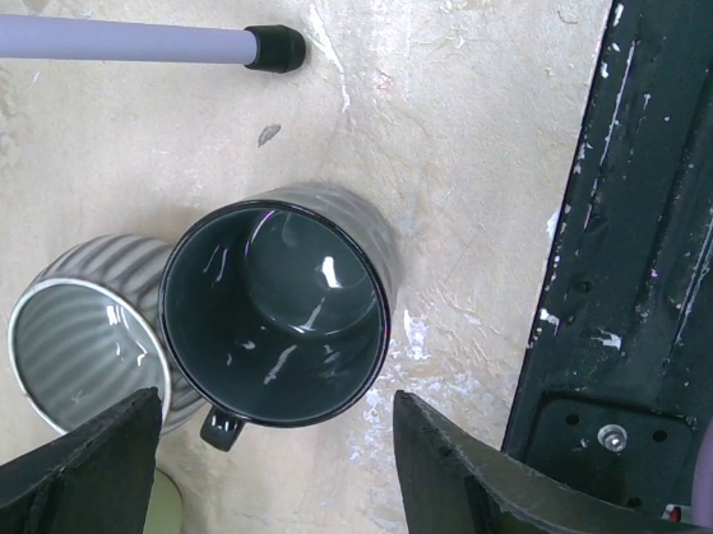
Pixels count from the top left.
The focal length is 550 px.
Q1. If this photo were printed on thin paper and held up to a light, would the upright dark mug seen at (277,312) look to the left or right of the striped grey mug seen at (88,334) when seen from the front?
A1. Right

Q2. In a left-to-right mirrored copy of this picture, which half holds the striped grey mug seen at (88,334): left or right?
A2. Right

